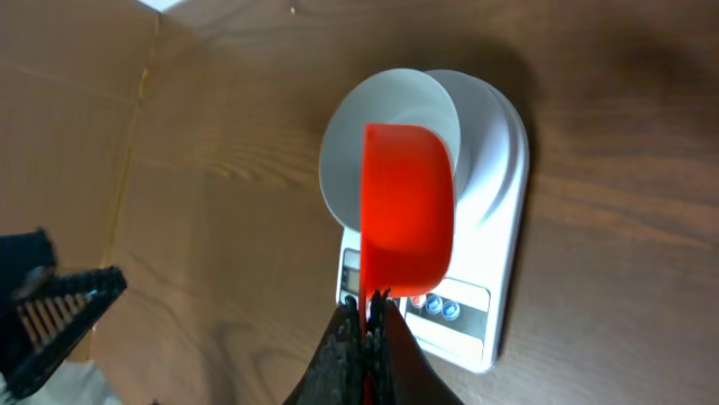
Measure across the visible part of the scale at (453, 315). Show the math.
Real span: about 21.1 cm
Edges: (453, 362), (476, 78)
Span in the image = sqrt((476 - 453)^2 + (362 - 78)^2) = 285 px
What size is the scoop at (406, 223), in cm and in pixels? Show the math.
Real span: about 5.2 cm
Edges: (404, 296), (410, 127)
Span in the image = sqrt((410 - 404)^2 + (296 - 127)^2) = 169 px
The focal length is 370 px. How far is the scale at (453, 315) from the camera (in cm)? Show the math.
Distance from the camera = focal length * real span / span in the image = 370 * 21.1 / 285 = 27.4 cm
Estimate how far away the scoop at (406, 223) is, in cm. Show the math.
Distance from the camera = focal length * real span / span in the image = 370 * 5.2 / 169 = 11.4 cm
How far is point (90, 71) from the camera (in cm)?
75.7
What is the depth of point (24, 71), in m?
0.68
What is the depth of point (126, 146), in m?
0.82
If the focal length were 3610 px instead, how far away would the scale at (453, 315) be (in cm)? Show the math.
Distance from the camera = focal length * real span / span in the image = 3610 * 21.1 / 285 = 267.3 cm
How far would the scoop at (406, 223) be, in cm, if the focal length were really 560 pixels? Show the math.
Distance from the camera = focal length * real span / span in the image = 560 * 5.2 / 169 = 17.2 cm
